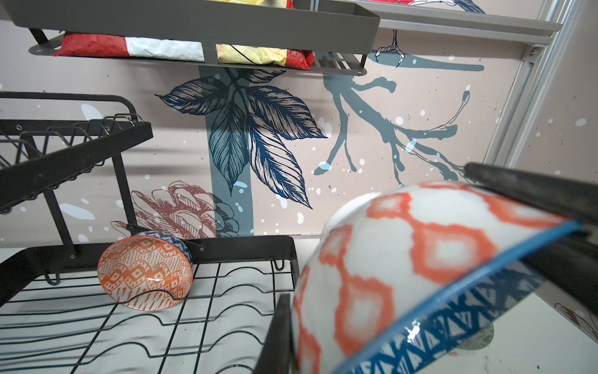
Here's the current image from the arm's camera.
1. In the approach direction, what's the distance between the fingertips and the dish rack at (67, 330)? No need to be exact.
10 cm.
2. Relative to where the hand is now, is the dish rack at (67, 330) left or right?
Left.
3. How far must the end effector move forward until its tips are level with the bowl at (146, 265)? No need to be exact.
18 cm.
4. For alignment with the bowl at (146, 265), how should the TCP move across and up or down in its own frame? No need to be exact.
Left: 23 cm, down: 17 cm.
